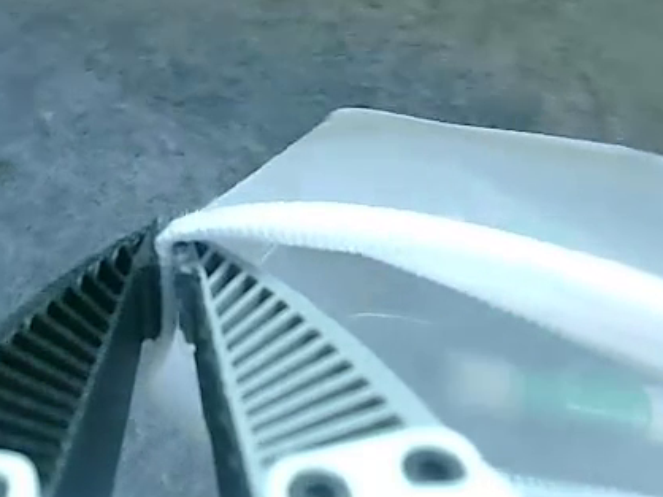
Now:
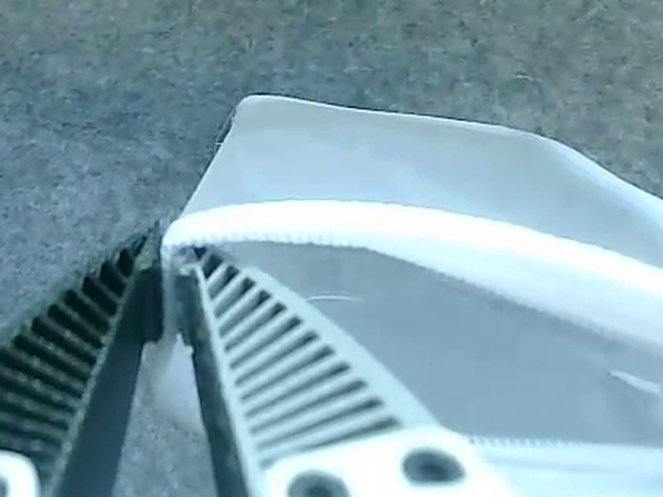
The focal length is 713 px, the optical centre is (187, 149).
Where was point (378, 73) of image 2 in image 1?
[486, 110]
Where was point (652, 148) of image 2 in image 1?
out of view
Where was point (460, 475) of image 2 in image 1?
on the gripper
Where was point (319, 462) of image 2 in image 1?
on the gripper
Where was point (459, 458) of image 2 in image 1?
on the gripper
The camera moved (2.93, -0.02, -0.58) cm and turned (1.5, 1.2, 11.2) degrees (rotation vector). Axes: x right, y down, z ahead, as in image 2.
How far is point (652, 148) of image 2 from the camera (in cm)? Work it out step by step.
Match in image 1: out of view, so can't triangulate
Depth: about 28.9 cm
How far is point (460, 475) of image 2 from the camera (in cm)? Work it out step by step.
Match in image 1: it moves with the camera, so can't triangulate
Depth: about 7.2 cm
